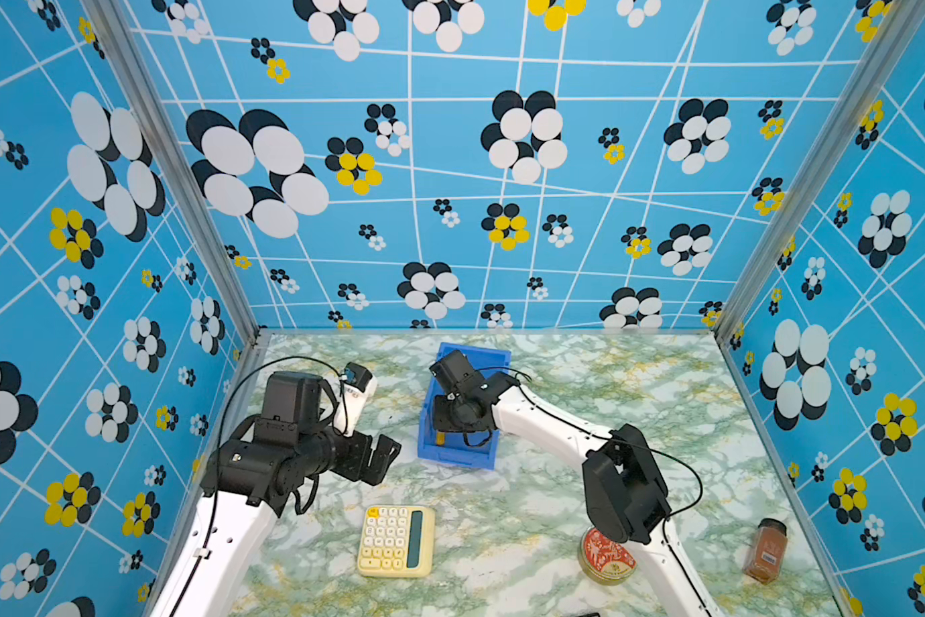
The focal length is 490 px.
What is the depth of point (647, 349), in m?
1.187
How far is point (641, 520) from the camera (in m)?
0.614
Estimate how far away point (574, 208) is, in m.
1.013
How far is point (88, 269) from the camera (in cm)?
73.6
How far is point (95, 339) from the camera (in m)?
0.740
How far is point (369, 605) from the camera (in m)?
0.829
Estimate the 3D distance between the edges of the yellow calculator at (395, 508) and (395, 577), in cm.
11.8
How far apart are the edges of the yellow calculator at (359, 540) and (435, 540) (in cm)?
13.4
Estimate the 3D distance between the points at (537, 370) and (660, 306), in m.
0.353
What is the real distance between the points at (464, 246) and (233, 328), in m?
0.601
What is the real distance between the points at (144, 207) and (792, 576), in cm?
129.4
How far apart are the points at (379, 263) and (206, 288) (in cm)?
37.7
